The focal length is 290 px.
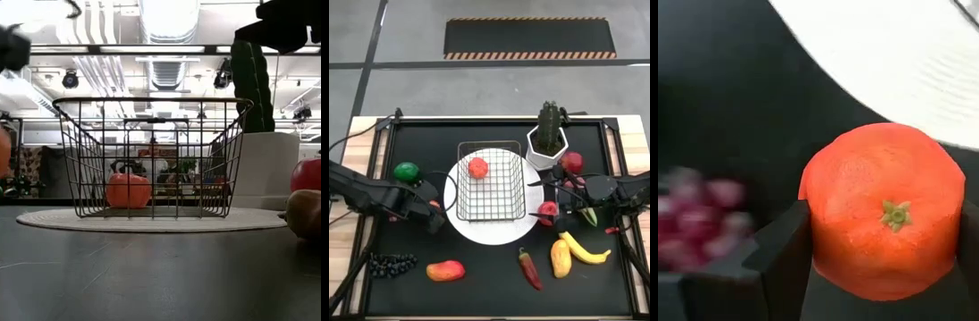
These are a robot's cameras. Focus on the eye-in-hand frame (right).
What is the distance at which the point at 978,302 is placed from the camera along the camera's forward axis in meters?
0.079

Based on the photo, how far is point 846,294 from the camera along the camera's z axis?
0.172 metres

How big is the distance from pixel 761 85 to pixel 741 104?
0.055 feet

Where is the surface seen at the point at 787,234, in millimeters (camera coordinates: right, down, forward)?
(-8, 20, 79)

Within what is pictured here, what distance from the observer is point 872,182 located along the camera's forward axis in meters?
0.083

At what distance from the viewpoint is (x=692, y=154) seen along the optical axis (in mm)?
179

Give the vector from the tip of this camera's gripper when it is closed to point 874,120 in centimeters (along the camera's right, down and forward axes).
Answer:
(0.9, -4.5, 6.5)

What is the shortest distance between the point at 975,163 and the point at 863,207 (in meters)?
0.121

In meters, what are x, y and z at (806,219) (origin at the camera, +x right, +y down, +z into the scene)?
(-0.003, 0.018, 0.091)

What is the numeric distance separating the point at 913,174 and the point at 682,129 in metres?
0.145

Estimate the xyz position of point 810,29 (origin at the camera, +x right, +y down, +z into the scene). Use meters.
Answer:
(-0.004, -0.078, 0.174)

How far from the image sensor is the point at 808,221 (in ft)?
0.304

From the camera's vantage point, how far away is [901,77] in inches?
6.74

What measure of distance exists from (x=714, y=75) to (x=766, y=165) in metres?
0.061

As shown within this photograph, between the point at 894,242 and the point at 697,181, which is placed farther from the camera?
the point at 697,181

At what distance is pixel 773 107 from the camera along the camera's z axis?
178 millimetres

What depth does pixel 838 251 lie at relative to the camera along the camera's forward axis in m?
0.085

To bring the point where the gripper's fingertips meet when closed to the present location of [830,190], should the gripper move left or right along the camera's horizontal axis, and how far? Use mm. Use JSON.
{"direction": "left", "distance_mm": 21}

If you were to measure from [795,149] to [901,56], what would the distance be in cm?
8.6

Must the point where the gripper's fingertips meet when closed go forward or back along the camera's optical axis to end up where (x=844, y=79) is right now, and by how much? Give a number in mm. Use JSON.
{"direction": "forward", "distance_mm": 65}

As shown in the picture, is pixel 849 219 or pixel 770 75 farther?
pixel 770 75

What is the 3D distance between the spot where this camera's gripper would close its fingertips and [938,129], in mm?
88

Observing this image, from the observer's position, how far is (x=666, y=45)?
0.181 metres

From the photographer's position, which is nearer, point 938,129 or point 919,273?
point 919,273

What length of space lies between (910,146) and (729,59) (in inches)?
5.25
